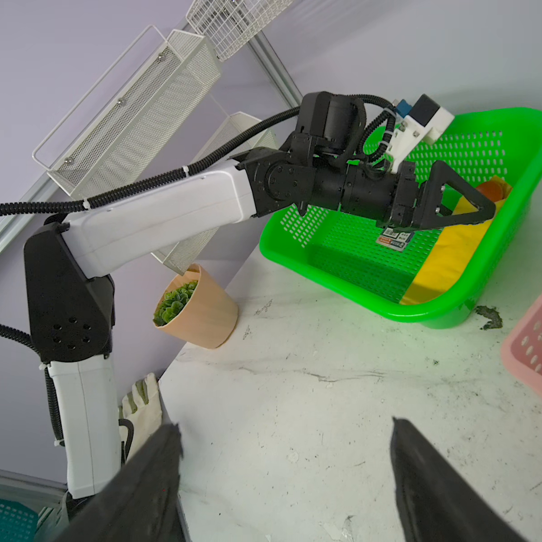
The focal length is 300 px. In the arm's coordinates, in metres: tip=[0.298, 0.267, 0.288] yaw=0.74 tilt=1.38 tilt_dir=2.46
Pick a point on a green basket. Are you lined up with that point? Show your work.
Green basket: at (504, 142)
Going straight down, the gripper lands: below the image
Offset right in the image ≈ 0.193 m
Offset up in the image ≈ 0.314 m
Image right, in the arm's axes = (cos(yaw), sin(yaw)) = (cos(0.74), sin(0.74)) = (0.738, 0.674)
Image up, in the arm's axes = (-sin(yaw), cos(yaw)) = (-0.674, 0.738)
Move = offset right × image right + offset up × image up = 0.193 × (0.738, 0.674) + 0.314 × (-0.674, 0.738) = (-0.069, 0.362) m
Goal = tip + move = (0.298, 0.267) + (-0.069, 0.362) = (0.229, 0.629) m
Length of the move = √((-0.069)² + 0.362²) = 0.369 m
Lined up (within 0.02 m)? 0.369 ≥ 0.02, so no
